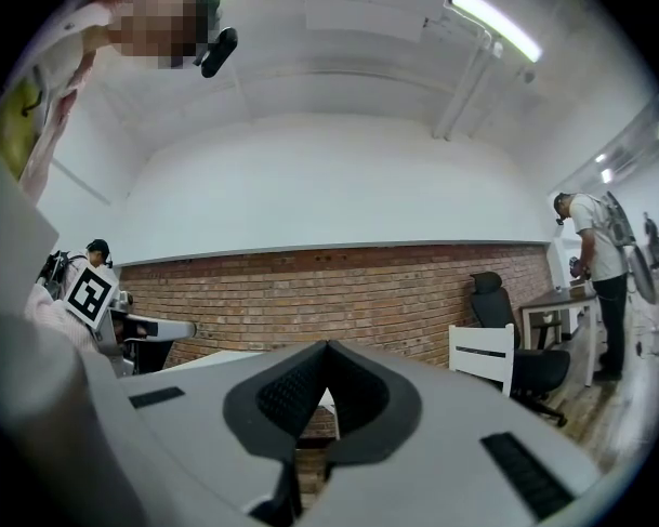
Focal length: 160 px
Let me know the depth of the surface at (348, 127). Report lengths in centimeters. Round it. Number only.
137
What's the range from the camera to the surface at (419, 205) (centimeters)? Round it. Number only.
112
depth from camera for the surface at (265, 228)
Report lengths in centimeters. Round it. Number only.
104
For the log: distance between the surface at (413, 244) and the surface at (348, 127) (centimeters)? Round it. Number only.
135
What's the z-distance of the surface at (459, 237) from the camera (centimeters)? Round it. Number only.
106
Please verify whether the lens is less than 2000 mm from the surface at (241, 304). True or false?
True
